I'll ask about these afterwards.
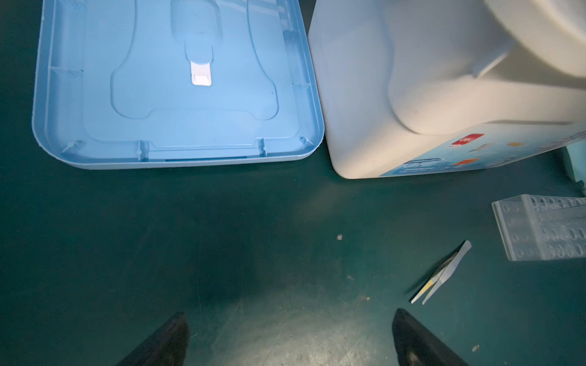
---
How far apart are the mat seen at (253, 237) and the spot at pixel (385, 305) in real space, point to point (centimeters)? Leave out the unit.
14.4
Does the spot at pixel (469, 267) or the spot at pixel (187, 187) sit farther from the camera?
spot at pixel (469, 267)
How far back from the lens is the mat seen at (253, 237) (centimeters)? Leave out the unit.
18.7
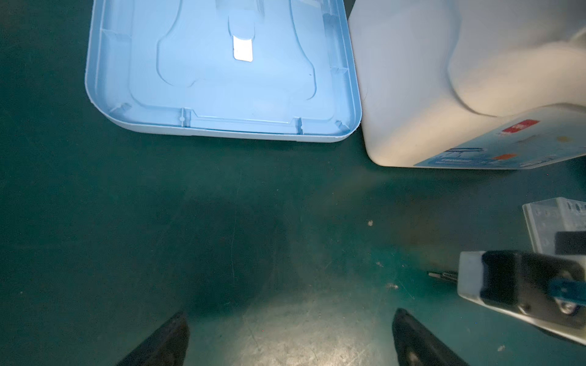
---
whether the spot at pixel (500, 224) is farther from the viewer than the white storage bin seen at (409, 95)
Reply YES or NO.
YES
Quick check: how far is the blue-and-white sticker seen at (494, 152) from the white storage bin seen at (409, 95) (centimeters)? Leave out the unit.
11.3
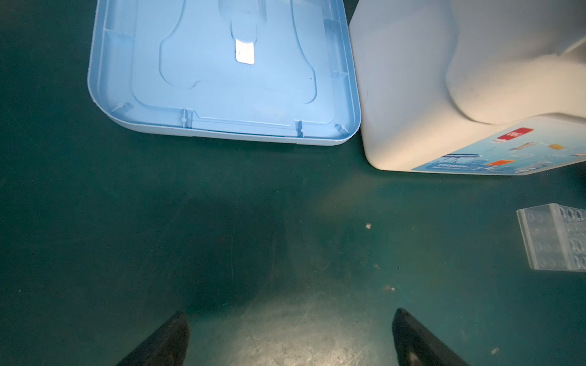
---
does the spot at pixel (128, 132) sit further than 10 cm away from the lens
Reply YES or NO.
YES
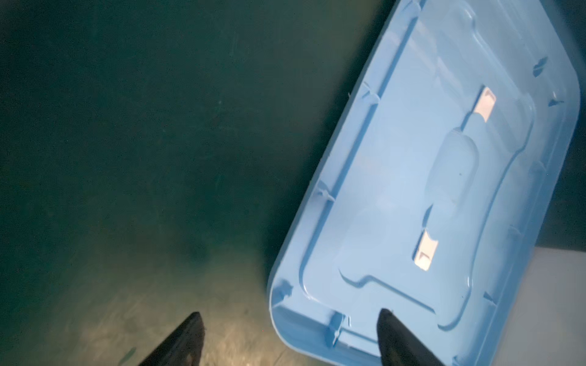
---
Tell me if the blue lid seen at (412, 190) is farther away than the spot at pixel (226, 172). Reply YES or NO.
YES
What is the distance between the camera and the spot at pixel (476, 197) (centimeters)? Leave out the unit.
19.7
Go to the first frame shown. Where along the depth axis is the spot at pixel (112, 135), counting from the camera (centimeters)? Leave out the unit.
17.3
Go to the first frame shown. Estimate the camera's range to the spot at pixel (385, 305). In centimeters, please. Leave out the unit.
20.3
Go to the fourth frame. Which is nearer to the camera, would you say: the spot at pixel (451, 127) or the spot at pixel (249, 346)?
spot at pixel (249, 346)
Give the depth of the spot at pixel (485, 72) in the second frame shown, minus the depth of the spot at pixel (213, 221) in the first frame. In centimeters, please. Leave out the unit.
-6.9
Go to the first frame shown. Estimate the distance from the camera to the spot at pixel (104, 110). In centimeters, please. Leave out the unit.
17.6
